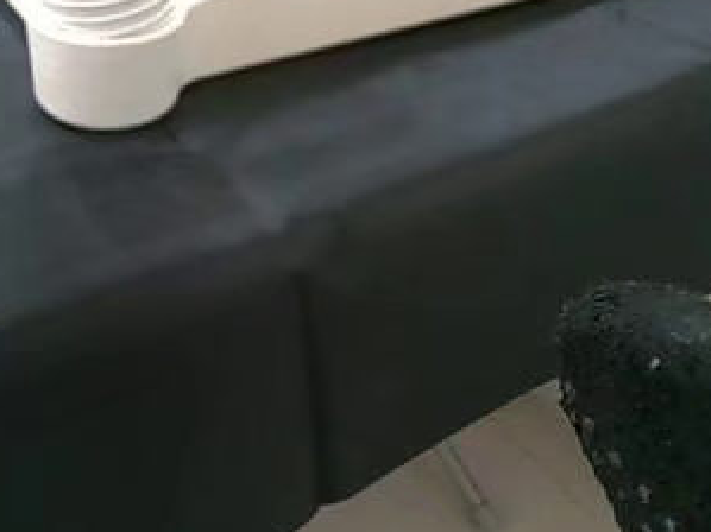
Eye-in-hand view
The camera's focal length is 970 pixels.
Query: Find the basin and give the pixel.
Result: Not in view.
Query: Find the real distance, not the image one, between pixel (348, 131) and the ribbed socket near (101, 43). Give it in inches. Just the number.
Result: 3.2
